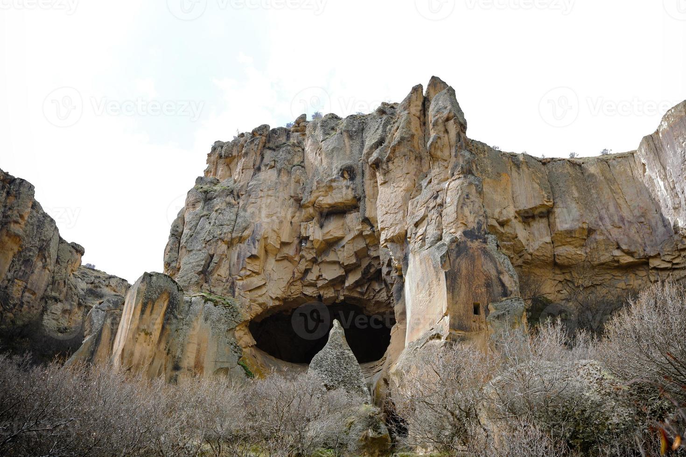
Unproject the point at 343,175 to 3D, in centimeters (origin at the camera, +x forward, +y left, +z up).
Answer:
(2761, -4, 280)

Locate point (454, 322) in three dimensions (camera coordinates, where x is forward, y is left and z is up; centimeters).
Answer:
(1778, -381, -322)

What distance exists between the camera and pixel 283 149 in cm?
3073

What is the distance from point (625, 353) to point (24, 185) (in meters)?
28.3

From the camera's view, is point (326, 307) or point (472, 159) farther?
point (326, 307)

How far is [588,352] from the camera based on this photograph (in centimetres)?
1648

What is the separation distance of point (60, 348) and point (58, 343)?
0.35 metres

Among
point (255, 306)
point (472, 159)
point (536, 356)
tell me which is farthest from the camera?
point (255, 306)

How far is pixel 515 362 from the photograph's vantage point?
510 inches

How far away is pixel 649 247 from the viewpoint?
22672 millimetres

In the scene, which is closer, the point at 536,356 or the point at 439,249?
the point at 536,356

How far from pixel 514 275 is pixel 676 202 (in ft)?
27.9

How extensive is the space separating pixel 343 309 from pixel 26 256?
16925 millimetres

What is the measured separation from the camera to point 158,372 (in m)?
21.0

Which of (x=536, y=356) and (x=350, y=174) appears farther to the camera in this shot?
(x=350, y=174)

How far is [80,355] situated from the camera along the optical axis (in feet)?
66.9

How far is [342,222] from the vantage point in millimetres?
27531

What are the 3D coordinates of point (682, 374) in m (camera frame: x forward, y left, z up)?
(9.59, -6.24, -2.68)

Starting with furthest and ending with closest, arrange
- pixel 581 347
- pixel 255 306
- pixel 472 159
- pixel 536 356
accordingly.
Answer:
pixel 255 306 > pixel 472 159 > pixel 581 347 > pixel 536 356

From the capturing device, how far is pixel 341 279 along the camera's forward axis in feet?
90.6

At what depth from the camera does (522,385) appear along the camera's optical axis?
11.3 meters

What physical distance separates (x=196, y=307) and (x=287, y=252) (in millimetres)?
6213

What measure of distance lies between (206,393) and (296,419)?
4327 mm
